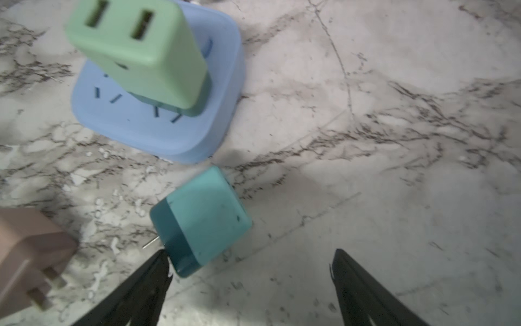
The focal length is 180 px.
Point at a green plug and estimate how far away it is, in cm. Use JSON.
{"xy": [134, 36], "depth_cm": 6.4}
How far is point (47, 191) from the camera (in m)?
0.135
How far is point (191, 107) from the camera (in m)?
0.094
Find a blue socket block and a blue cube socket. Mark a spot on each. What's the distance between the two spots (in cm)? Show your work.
Blue socket block: pixel (181, 138), depth: about 10.4 cm
Blue cube socket: pixel (201, 219), depth: about 9.5 cm
Offset across the image: about 4.2 cm
Depth offset = 10.4 - 9.5 = 0.9 cm
Distance = sqrt(offset across the image^2 + depth offset^2) = sqrt(4.2^2 + 0.9^2) = 4.3 cm
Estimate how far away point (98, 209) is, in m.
0.129
